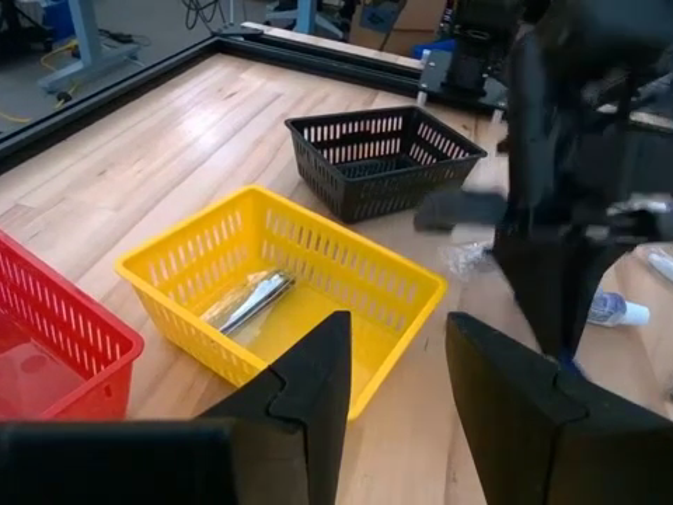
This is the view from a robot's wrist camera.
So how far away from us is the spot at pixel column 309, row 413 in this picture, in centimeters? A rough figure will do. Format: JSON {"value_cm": 6}
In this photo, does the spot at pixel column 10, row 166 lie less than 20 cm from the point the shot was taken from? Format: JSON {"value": false}
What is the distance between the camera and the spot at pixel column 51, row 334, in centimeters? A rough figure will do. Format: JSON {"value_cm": 25}
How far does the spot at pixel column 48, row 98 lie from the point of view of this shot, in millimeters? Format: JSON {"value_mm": 2340}
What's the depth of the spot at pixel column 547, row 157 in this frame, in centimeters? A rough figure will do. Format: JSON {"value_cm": 26}
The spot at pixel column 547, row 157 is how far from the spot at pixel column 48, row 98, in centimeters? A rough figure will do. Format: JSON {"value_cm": 270}
